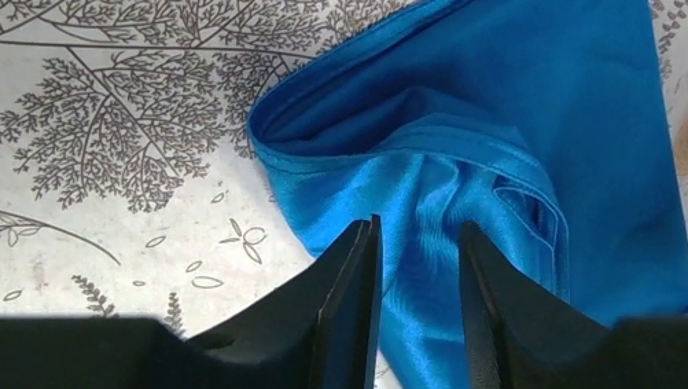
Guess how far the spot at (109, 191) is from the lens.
16.9 cm

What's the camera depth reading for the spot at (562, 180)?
23.5 cm

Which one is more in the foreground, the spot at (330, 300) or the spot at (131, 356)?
The spot at (131, 356)

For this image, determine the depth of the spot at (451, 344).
24.3 cm

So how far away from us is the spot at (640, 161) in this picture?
24.9 cm

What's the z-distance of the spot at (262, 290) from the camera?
20.9 cm

